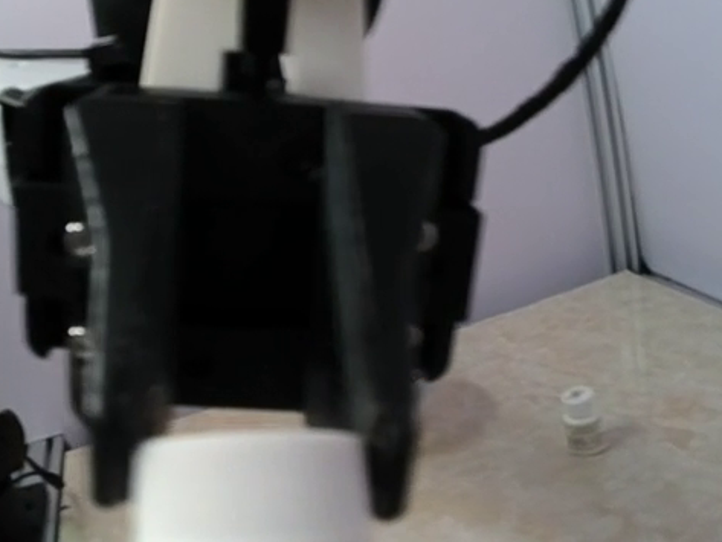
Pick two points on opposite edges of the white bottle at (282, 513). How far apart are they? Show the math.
True size: about 2.7 cm
Opposite edges: (135, 513), (370, 513)
Size in pixels = 370 - 135 = 235 px
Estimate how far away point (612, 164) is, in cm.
92.9
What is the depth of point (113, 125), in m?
0.134
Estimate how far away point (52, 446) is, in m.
0.845
